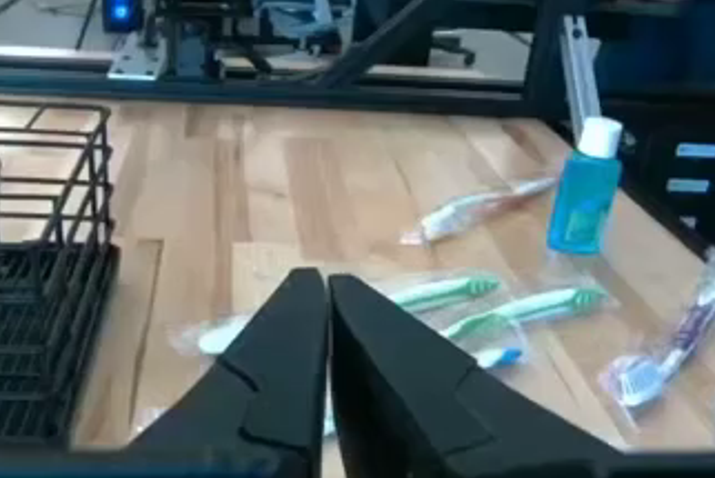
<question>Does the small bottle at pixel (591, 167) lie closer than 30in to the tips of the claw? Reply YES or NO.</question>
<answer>YES</answer>
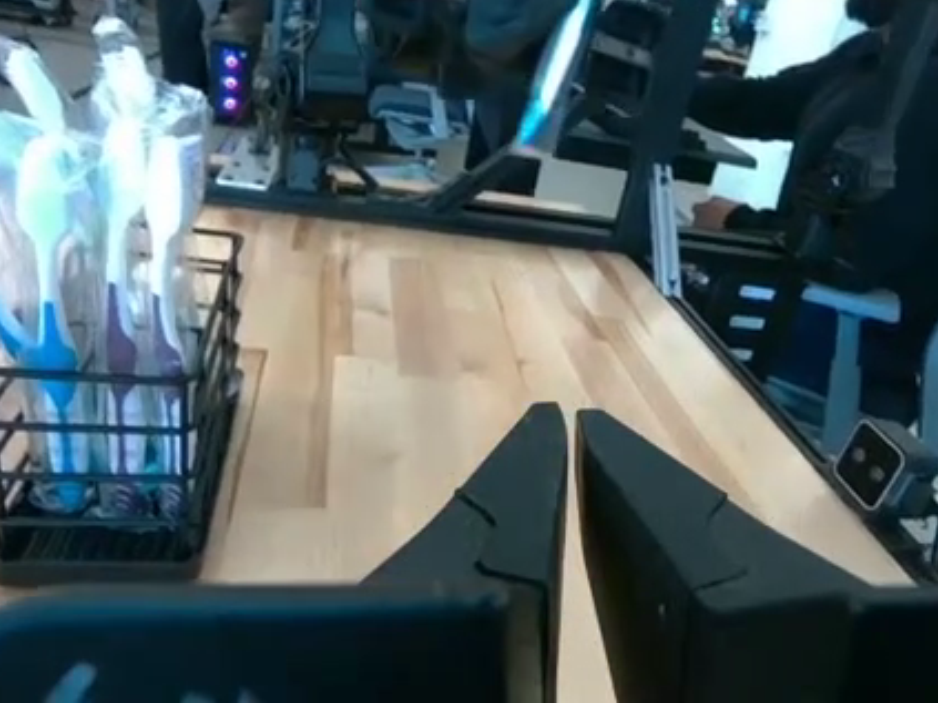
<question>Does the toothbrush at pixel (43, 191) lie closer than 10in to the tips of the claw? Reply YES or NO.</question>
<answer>YES</answer>
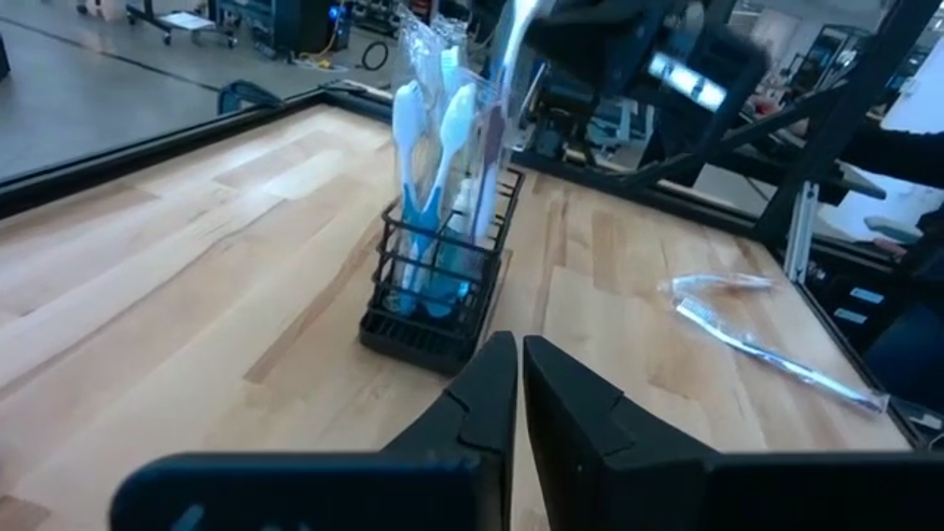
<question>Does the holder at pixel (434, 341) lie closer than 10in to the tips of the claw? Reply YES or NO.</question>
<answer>YES</answer>
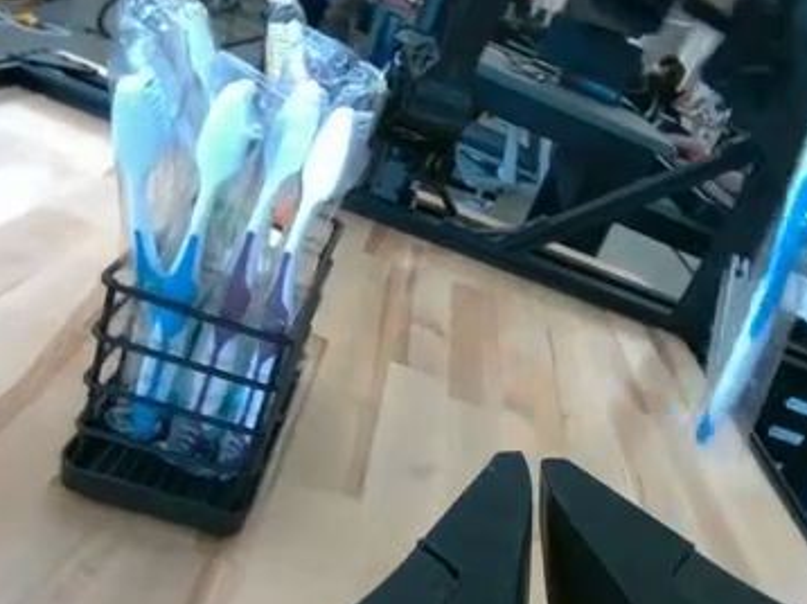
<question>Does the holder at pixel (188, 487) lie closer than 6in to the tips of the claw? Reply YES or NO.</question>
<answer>NO</answer>
